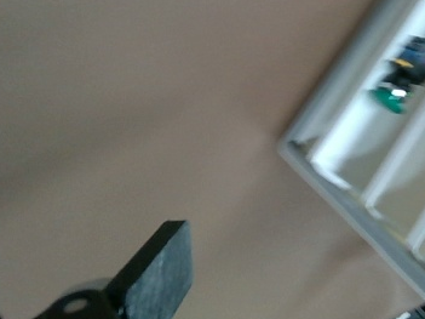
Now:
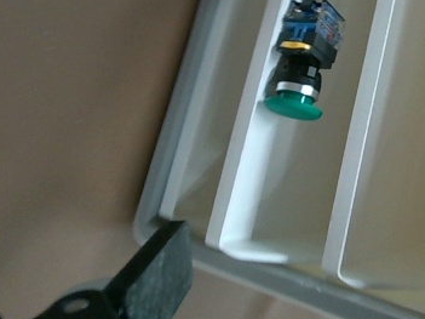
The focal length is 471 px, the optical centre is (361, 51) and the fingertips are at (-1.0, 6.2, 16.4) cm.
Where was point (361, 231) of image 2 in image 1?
[394, 188]
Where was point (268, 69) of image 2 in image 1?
[378, 72]
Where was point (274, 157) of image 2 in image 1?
[368, 130]
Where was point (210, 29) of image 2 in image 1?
[362, 40]
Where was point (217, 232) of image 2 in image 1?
[313, 154]
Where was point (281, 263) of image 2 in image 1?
[344, 189]
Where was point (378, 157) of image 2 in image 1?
[419, 146]
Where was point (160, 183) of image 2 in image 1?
[300, 121]
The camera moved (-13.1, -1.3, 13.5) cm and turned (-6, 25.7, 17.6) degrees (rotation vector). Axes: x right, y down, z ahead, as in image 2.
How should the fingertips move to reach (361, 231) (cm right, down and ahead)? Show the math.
Same point in image 1: (394, 188)
Lens distortion: small
Corrected for the turn = (394, 188) rotated by (6, -25.7, -17.6) degrees = (214, 158)
Disparity in x = 214 - 361 = -147 px
Pixels from centre = 214 - 361 = -147 px
Depth = (focal length * move right - pixels from centre * move ahead) / disparity = (471 * (-13.1) - (-147) * 13.5) / (-147) = (-6170.1 - (-1984.5)) / (-147) = -4185.6 / (-147) = 28.5 cm
Right of the camera = (x - centre x) * depth / focal length = (361 - 361) * 28.5 / 471 = 0.0 cm
Down from the camera = (y - centre y) * depth / focal length = (231 - 51) * 28.5 / 471 = 10.9 cm
Offset = (right, down, depth) - fingertips = (0.0, 10.9, 28.5) - (-1.0, 6.2, 16.4) = (1.0, 4.7, 12.1) cm
Between the fingers? no
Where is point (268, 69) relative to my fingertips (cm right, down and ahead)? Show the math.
Same point in image 1: (378, 72)
Lens distortion: small
Corrected for the turn = (378, 72) rotated by (6, -25.7, -17.6) degrees = (157, 50)
Disparity in x = 157 - 268 = -111 px
Pixels from centre = 157 - 361 = -204 px
Depth = (focal length * move right - pixels from centre * move ahead) / disparity = (471 * (-13.1) - (-204) * 13.5) / (-111) = (-6170.1 - (-2754)) / (-111) = -3416.1 / (-111) = 30.8 cm
Right of the camera = (x - centre x) * depth / focal length = (268 - 361) * 30.8 / 471 = -6.1 cm
Down from the camera = (y - centre y) * depth / focal length = (69 - 51) * 30.8 / 471 = 1.2 cm
Offset = (right, down, depth) - fingertips = (-6.1, 1.2, 30.8) - (-1.0, 6.2, 16.4) = (-5.1, -5.0, 14.4) cm
Between the fingers? no
